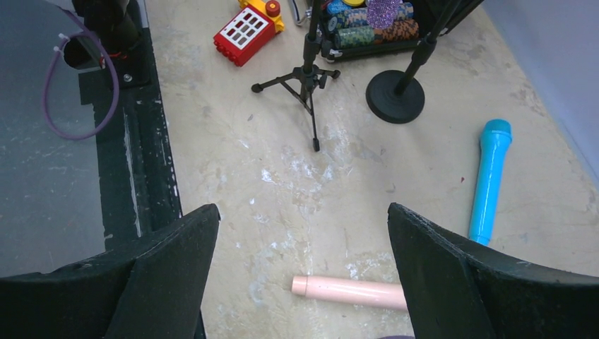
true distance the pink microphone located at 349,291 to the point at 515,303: 38.5 centimetres
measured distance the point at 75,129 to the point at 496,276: 60.9 centimetres
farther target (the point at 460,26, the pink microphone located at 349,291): the point at 460,26
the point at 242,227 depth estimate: 47.5 centimetres
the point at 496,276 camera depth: 7.1 centimetres
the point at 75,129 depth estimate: 49.8 centimetres
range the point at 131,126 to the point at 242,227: 25.6 centimetres
